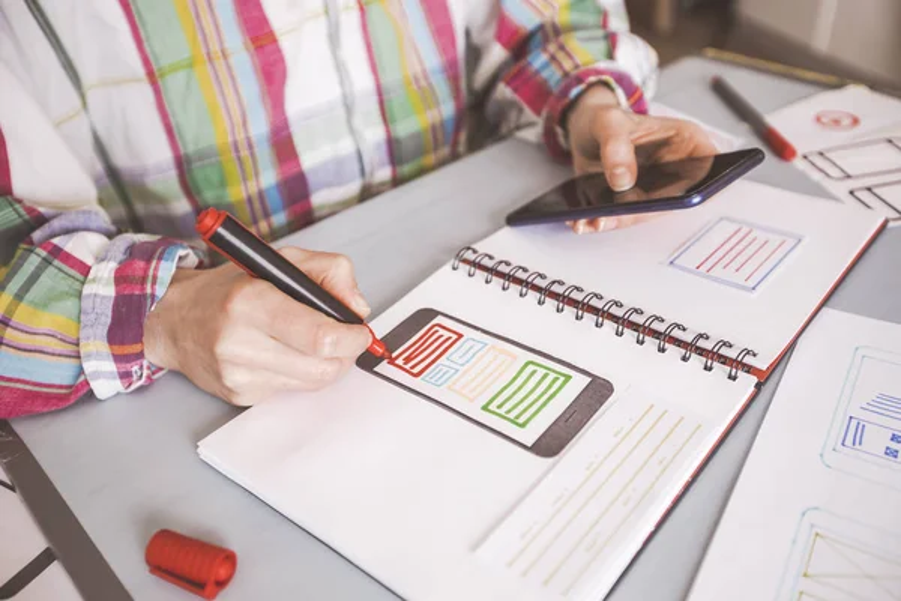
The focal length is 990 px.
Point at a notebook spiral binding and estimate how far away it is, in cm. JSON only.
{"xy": [601, 313], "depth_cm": 52.7}
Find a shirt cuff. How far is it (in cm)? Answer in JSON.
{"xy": [125, 310], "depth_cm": 53.3}
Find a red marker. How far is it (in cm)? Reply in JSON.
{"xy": [274, 269], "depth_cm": 48.0}
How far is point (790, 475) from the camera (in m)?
0.444
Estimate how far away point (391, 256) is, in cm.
61.5
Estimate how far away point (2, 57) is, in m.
0.593
